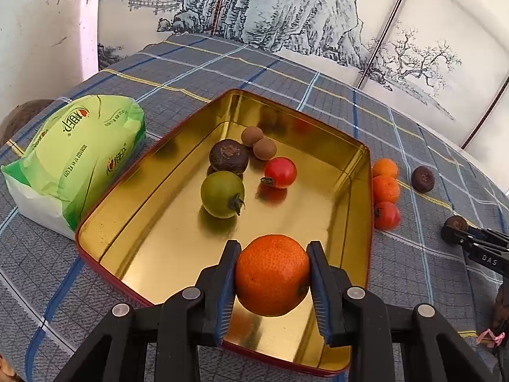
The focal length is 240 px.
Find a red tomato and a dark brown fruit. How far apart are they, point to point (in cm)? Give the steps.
Red tomato: pixel (281, 173), depth ≈ 22.1 cm
Dark brown fruit: pixel (229, 156), depth ≈ 21.8 cm
Gap across the image ≈ 5.0 cm
Depth gap = 22.1 − 21.8 = 0.3 cm
Total distance = √(gap across the image² + depth gap²) = √(5.0² + 0.3²) = 5.0 cm
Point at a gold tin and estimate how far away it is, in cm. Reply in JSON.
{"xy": [147, 245], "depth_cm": 16.0}
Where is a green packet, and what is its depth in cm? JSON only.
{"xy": [77, 160], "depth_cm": 12.7}
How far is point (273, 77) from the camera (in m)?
0.44
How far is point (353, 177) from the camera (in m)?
0.27
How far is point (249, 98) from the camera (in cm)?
26.0
